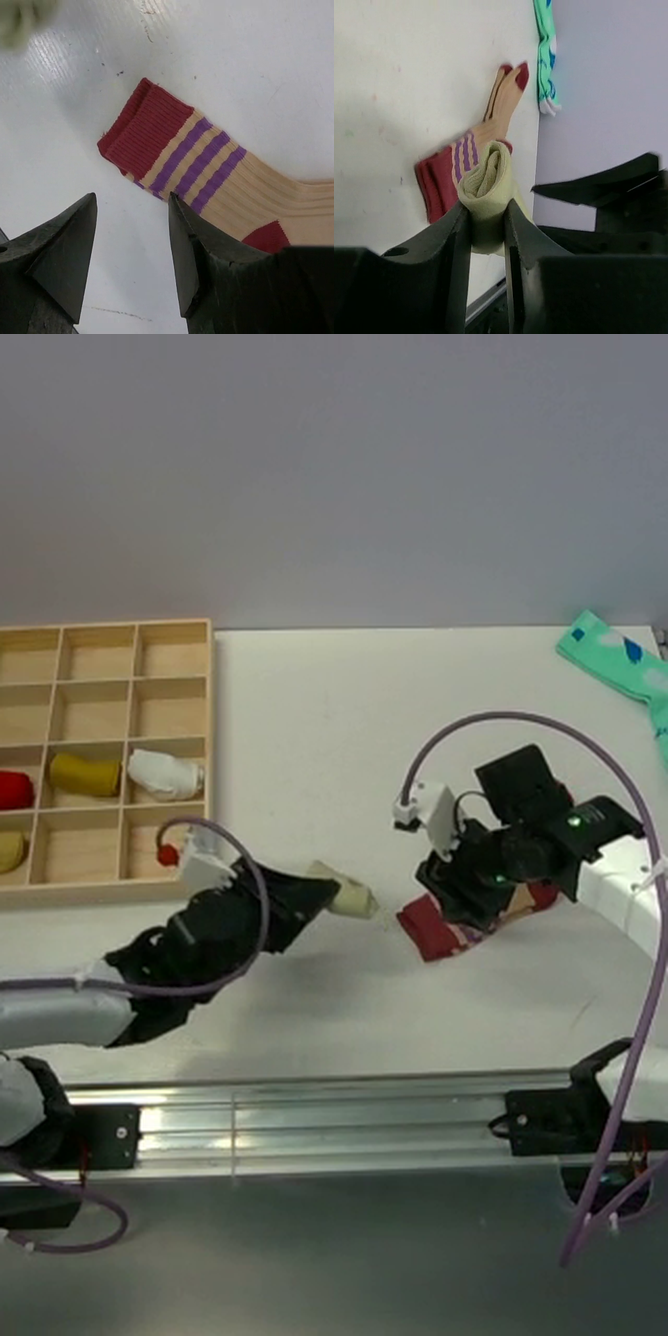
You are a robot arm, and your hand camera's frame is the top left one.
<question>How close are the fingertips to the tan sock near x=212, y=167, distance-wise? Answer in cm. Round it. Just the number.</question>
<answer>11</answer>
